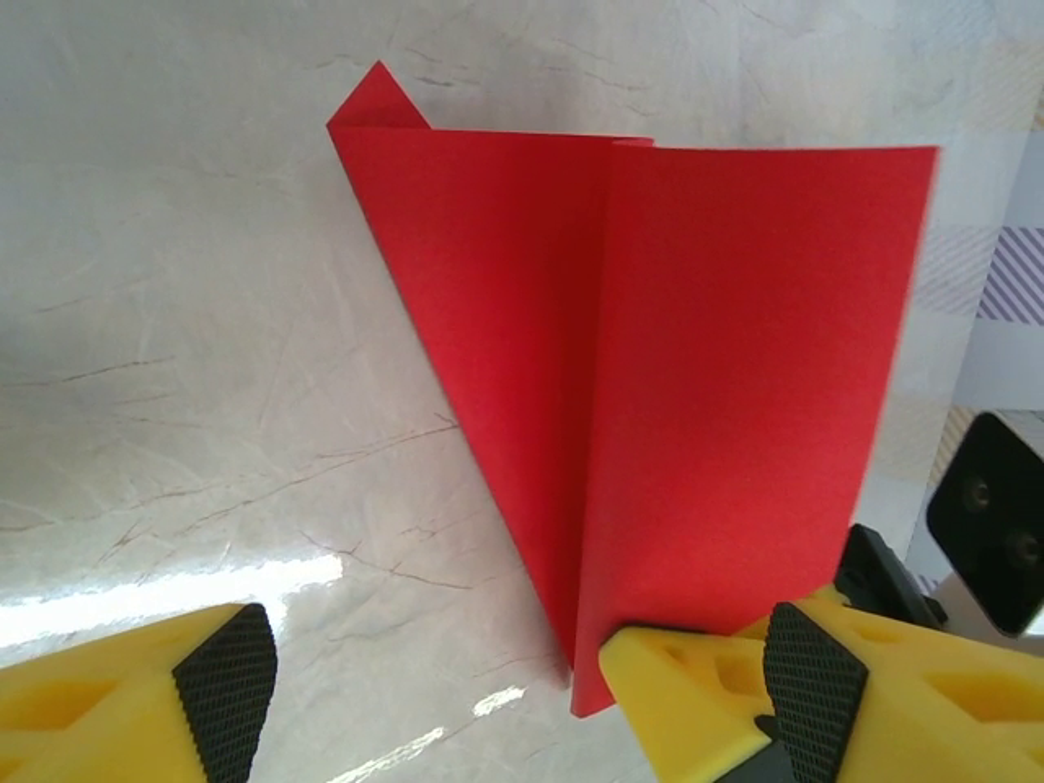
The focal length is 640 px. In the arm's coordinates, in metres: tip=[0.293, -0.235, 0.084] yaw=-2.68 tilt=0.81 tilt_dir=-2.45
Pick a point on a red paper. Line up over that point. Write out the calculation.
Red paper: at (690, 468)
Going straight down, the gripper lands at: (295, 496)
Offset right in the image ≈ 0.059 m
Offset up in the image ≈ 0.005 m
Image right, in the arm's axes = (cos(yaw), sin(yaw)) = (cos(-2.68), sin(-2.68)) = (-0.895, -0.445)
Image up, in the arm's axes = (-sin(yaw), cos(yaw)) = (0.445, -0.895)
Move = offset right * image right + offset up * image up = 0.059 * (-0.895, -0.445) + 0.005 * (0.445, -0.895) = (-0.051, -0.031) m
Target = tip + move = (0.293, -0.235) + (-0.051, -0.031) = (0.242, -0.266) m
Length of the move = sqrt((-0.051)^2 + (-0.031)^2) = 0.060 m
Lined up to begin with (within 0.02 m)? 0.060 >= 0.02, so no
